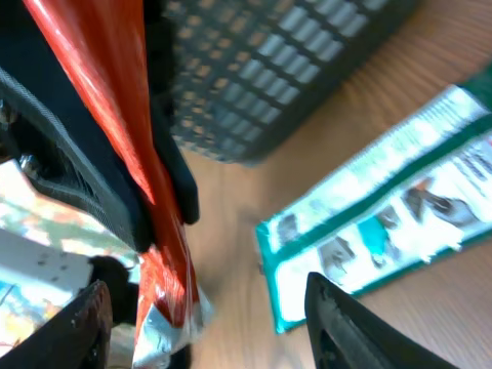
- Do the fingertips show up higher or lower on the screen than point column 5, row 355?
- higher
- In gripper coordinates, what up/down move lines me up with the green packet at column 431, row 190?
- 1.8 inches down
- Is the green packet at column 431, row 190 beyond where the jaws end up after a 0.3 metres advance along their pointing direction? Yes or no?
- no
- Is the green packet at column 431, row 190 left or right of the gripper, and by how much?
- 7.4 inches to the right
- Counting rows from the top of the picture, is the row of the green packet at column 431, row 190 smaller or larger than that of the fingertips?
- smaller
